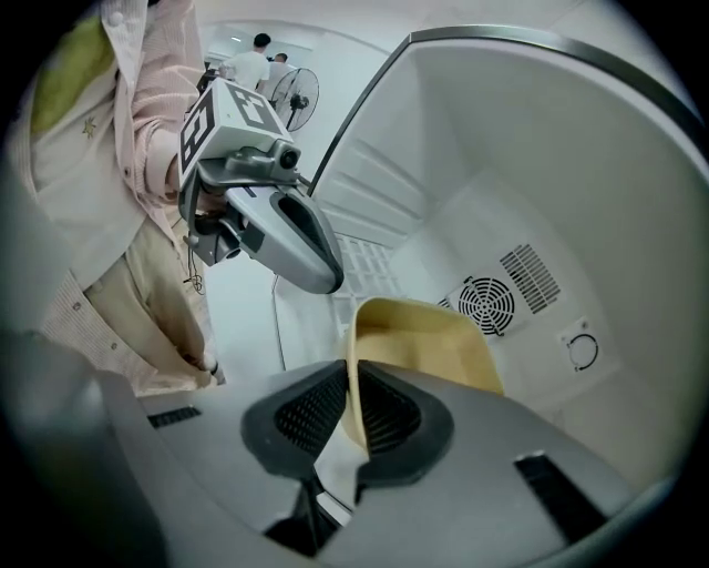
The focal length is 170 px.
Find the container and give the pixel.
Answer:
(427, 344)

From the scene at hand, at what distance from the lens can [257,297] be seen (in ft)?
1.139

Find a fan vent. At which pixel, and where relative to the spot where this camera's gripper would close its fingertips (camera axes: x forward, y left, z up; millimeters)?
[487, 298], offset (91, -193, 28)

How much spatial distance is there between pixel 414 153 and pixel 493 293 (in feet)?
0.690

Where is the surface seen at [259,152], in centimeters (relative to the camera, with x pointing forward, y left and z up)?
(10.9, 8.0, 10.8)

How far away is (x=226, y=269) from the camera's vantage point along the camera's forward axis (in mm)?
336

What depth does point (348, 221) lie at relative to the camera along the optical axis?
234mm

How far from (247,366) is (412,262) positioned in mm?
375

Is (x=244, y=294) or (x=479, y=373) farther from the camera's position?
(x=244, y=294)

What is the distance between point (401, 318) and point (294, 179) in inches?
6.91

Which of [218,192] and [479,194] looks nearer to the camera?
[218,192]

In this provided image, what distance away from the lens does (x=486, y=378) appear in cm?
13.6

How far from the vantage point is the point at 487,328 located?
19.6 centimetres

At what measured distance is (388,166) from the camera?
0.577ft

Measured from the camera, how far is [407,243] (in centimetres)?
31.6

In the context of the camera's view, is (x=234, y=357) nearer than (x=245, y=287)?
Yes

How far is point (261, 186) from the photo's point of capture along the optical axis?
117 millimetres

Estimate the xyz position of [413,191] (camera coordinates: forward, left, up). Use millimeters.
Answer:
(218, -85, 130)

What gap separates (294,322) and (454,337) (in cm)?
26.8
